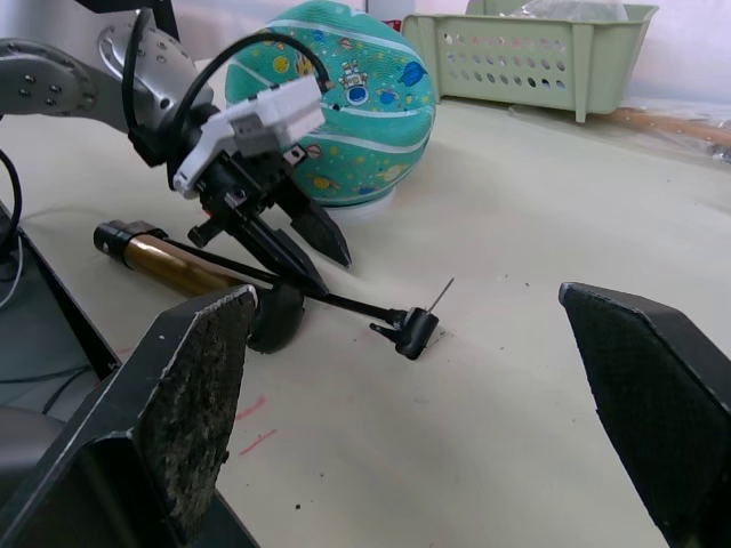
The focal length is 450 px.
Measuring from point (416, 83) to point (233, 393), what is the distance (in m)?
0.325

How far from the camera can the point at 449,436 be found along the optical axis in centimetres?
23.8

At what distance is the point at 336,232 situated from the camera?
33.7 cm

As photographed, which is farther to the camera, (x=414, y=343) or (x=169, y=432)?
(x=414, y=343)

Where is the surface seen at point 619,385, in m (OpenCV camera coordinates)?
(0.045, 0.021, 0.080)

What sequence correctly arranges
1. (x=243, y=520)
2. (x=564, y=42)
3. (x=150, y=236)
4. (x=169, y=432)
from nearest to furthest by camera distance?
(x=169, y=432)
(x=243, y=520)
(x=150, y=236)
(x=564, y=42)

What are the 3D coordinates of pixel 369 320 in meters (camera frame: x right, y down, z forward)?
(0.002, 0.033, 0.301)

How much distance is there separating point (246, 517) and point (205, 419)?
0.541 ft

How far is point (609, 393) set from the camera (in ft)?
0.275

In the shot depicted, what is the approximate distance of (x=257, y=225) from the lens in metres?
0.287

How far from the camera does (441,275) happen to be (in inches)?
13.28

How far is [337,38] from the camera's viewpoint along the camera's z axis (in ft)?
1.161

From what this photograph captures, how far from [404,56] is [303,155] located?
0.114 metres

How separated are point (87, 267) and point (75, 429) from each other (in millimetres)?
347

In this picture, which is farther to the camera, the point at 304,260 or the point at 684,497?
the point at 304,260

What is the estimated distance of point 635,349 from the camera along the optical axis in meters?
0.075

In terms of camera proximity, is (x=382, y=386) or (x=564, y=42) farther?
(x=564, y=42)

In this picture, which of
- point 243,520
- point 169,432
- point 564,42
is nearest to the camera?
point 169,432

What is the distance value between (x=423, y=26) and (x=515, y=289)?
0.435 metres

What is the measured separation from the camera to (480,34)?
562 mm

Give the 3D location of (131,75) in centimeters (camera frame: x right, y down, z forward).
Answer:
(-13.7, -11.4, 26.0)

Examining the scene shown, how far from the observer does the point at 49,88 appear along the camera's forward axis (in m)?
0.255

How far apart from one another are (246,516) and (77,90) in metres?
0.253
